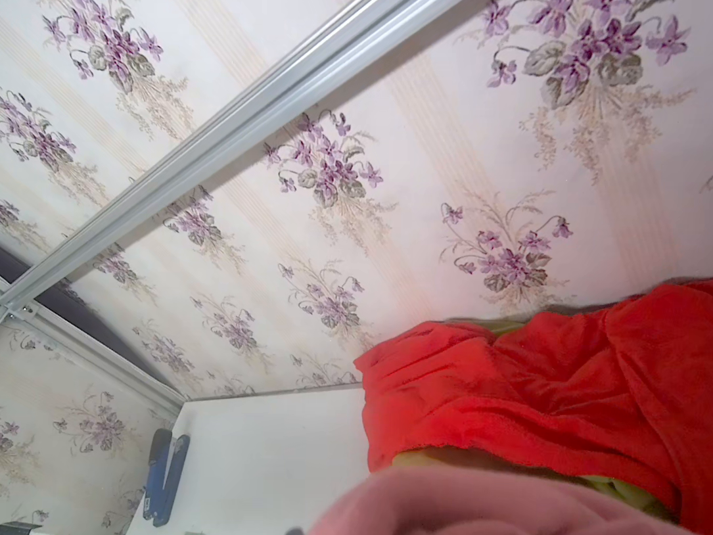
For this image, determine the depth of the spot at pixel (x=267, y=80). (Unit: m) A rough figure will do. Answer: 0.33 metres
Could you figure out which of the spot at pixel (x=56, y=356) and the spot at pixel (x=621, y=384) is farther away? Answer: the spot at pixel (x=56, y=356)
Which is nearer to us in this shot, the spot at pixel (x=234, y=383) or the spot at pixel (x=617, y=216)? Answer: the spot at pixel (x=617, y=216)
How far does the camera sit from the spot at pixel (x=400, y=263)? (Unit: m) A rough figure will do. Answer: 0.51 metres
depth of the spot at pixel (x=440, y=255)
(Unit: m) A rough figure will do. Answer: 0.49 metres
